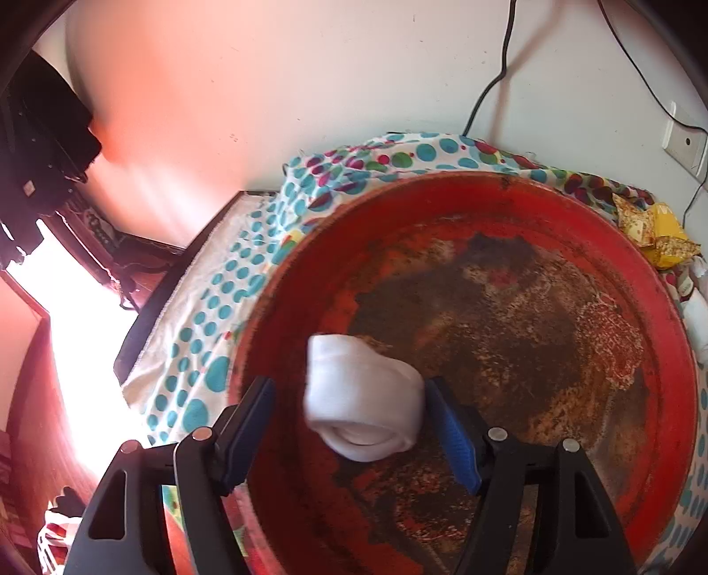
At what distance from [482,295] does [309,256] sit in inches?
4.57

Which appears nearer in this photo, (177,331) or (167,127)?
(177,331)

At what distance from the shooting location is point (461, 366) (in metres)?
0.145

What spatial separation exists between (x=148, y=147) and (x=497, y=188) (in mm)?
896

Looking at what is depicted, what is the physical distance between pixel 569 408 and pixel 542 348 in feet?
0.146

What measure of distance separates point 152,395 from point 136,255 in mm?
1366

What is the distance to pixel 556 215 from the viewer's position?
0.175 metres

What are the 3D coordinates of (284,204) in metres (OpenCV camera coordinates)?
(-0.098, -0.154, 0.387)

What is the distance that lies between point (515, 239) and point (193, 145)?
688 mm

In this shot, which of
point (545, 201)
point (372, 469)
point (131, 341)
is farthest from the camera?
point (131, 341)

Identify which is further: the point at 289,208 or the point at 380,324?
the point at 289,208

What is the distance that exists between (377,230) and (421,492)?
0.565 feet

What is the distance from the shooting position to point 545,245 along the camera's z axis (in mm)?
184

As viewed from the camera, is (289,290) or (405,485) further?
(289,290)

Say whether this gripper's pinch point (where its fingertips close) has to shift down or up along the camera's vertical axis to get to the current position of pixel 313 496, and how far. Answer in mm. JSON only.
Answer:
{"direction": "down", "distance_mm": 64}

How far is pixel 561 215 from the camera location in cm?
17.2

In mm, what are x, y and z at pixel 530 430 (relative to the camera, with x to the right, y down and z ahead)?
(102, 70, 116)

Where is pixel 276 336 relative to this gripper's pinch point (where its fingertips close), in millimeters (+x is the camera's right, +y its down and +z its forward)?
(-40, -17, 14)

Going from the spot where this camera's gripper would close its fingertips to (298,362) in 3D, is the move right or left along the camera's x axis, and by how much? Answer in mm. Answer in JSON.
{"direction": "left", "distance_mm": 30}

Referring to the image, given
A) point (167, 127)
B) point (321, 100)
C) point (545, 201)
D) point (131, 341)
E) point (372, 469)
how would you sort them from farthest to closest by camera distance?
point (167, 127) > point (131, 341) > point (321, 100) > point (545, 201) > point (372, 469)

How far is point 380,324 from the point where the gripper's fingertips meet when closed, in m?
0.047

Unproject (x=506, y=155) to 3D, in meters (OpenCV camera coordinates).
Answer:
(0.195, -0.186, 0.258)

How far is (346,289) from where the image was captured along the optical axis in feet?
0.598

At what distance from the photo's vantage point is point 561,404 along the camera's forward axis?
11.9 cm

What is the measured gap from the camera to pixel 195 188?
642 mm

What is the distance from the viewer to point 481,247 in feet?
0.621

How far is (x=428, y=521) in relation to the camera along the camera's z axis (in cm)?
10.0
